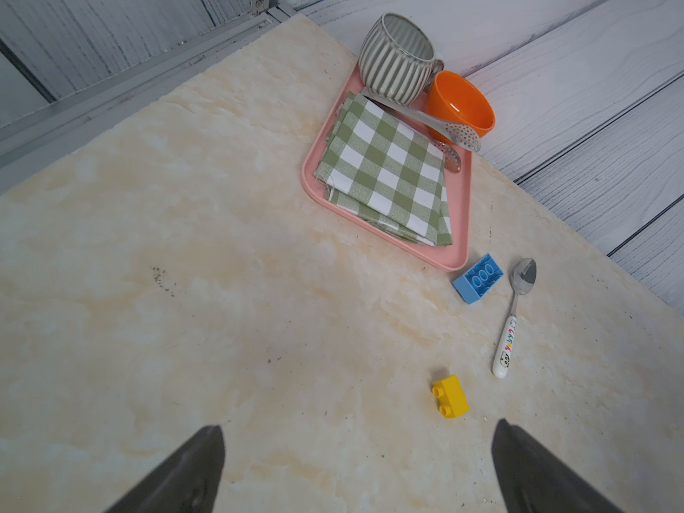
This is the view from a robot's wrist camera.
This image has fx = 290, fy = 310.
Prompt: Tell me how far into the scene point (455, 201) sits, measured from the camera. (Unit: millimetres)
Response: 414 mm.

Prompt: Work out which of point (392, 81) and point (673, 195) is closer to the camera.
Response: Point (392, 81).

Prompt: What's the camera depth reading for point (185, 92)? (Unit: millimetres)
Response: 312 mm.

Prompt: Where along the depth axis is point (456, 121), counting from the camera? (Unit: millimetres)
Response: 396 mm.

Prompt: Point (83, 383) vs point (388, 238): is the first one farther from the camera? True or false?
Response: False.

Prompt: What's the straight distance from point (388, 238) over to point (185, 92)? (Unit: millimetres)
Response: 255 mm.

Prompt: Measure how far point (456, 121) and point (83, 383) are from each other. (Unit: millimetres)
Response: 455 mm.

